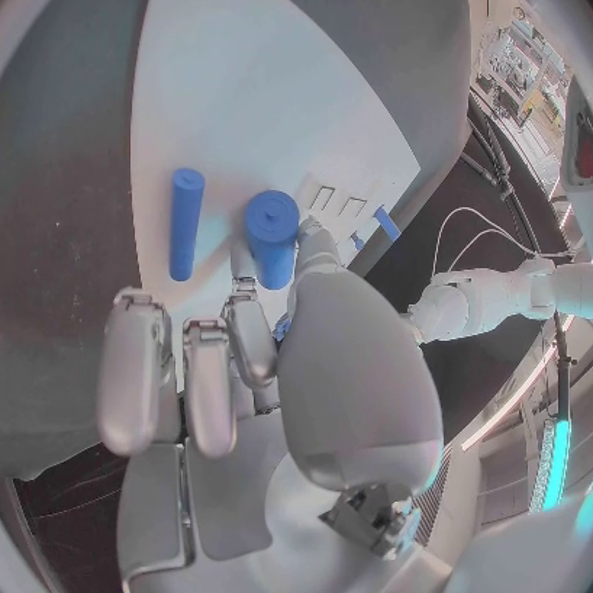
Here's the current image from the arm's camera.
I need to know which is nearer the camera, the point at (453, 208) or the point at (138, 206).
point at (138, 206)
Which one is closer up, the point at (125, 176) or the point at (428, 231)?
point at (125, 176)
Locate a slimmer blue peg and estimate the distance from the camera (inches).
(187, 224), 3 in
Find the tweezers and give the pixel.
not in this picture
